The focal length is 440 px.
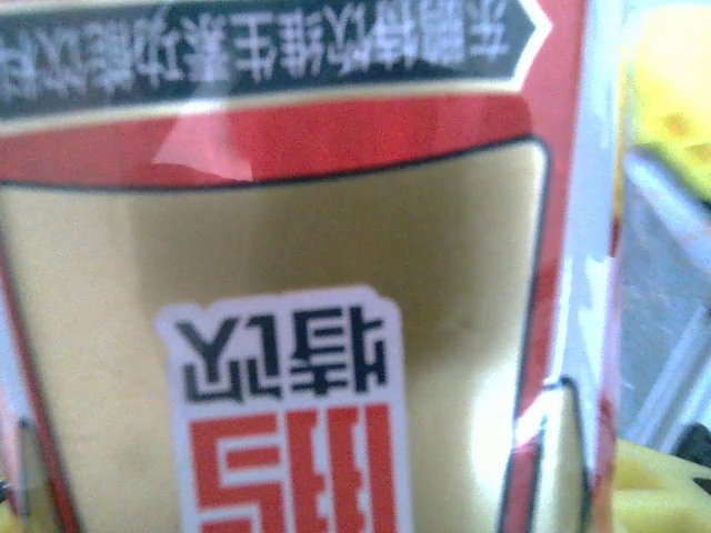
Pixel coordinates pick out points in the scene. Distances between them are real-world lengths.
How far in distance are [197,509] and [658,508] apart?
6.0 cm

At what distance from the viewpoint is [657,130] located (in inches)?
5.02

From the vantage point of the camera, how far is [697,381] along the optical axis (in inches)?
18.58

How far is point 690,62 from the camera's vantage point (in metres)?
0.116

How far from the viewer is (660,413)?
43.5 centimetres

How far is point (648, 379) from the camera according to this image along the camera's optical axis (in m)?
0.443

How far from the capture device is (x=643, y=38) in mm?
115

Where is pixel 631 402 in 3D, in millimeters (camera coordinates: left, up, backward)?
(-275, -132, -423)

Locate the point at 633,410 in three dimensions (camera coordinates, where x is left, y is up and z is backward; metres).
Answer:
(-0.276, -0.139, -0.422)

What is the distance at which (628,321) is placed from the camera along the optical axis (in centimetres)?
45.9

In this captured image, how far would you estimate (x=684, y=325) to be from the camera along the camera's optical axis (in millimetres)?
496

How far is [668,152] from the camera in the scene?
131mm

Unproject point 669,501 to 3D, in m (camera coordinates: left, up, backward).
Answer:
(-0.041, -0.030, -0.056)
